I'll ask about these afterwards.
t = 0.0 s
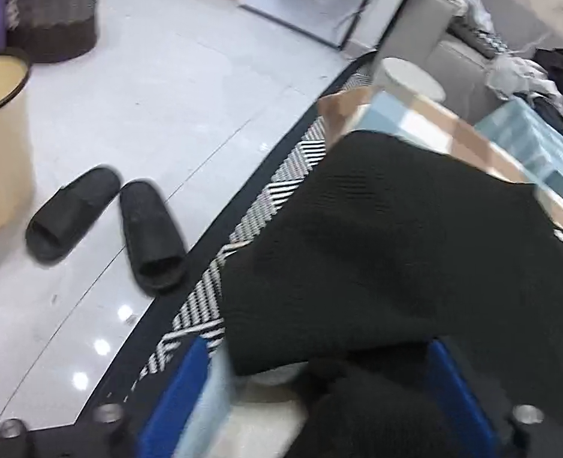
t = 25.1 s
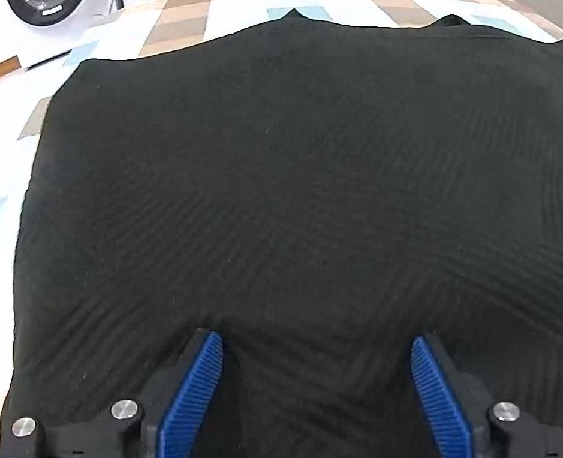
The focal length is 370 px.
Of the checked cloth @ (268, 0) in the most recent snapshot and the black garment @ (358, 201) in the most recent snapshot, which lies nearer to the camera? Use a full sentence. Looking at the checked cloth @ (268, 0) in the most recent snapshot and the black garment @ (358, 201) in the most recent snapshot, the camera sits closer to the black garment.
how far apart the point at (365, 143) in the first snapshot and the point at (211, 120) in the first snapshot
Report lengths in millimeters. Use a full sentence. From the point at (365, 143) in the first snapshot to the point at (211, 120) in the first snapshot it is 940 mm.
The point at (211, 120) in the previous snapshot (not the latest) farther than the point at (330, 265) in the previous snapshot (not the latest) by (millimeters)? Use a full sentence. Relative to the camera, the point at (211, 120) in the previous snapshot (not the latest) is deeper than the point at (330, 265) in the previous snapshot (not the latest) by 973 mm.
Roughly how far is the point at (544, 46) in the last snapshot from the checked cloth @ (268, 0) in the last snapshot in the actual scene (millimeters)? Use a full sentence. The segment joining the point at (544, 46) in the last snapshot and the checked cloth @ (268, 0) in the last snapshot has a length of 365 mm.
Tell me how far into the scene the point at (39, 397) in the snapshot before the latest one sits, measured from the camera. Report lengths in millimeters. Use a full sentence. The point at (39, 397) in the snapshot before the latest one is at a depth of 565 mm.
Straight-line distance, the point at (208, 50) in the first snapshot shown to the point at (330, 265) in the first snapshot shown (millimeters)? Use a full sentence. distance from the point at (208, 50) in the first snapshot shown to the point at (330, 265) in the first snapshot shown is roughly 1588 mm
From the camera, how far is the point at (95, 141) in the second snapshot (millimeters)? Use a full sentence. Along the camera's viewing axis, the point at (95, 141) in the second snapshot is 210 mm out.
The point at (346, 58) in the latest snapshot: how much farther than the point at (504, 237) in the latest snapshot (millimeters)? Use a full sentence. Depth-wise, the point at (346, 58) in the latest snapshot exceeds the point at (504, 237) in the latest snapshot by 117 mm.
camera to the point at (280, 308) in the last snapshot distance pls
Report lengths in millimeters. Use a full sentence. The z-distance from the camera to the point at (280, 308) in the last snapshot is 137 mm.
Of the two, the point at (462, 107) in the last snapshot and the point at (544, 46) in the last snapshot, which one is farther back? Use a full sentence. Comparing how far the point at (462, 107) in the last snapshot and the point at (544, 46) in the last snapshot are from the camera, the farther is the point at (544, 46) in the last snapshot.
